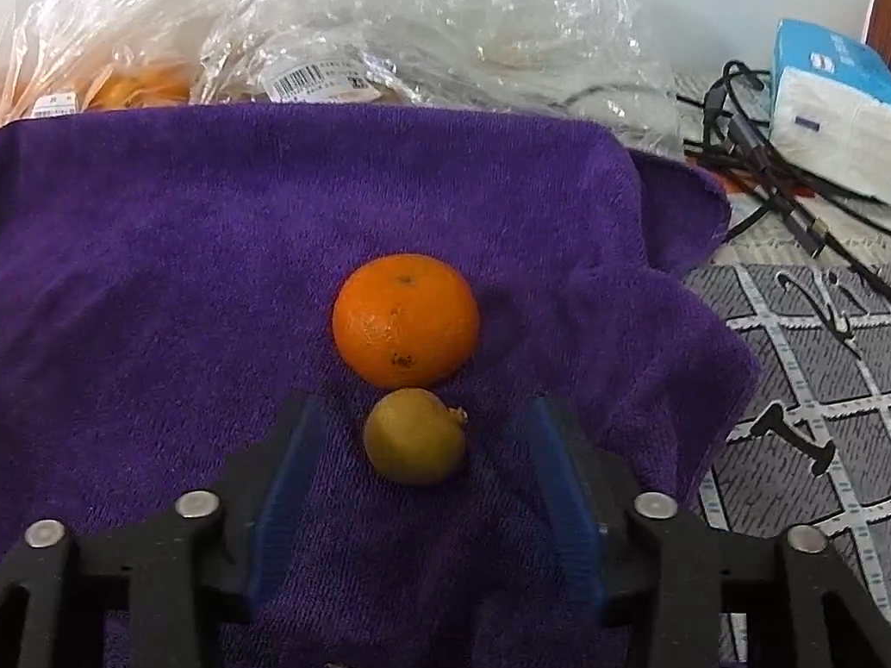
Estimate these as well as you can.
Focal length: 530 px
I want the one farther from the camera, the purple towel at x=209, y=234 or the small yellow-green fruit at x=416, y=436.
purple towel
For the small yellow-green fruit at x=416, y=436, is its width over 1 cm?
yes
